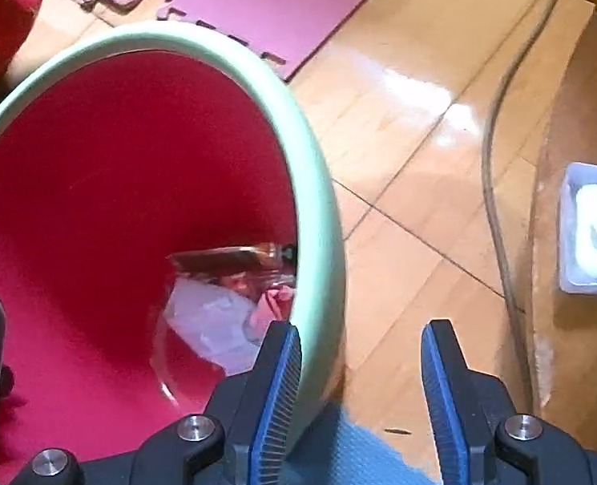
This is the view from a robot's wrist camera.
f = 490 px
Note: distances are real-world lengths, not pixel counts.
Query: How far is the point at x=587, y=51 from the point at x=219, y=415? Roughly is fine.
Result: 364 mm
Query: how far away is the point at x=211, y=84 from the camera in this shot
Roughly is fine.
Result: 233 mm
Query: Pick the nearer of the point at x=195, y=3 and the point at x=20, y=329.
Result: the point at x=20, y=329
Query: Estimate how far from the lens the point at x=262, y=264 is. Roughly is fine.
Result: 395 mm
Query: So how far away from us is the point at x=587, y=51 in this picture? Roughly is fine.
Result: 306 mm
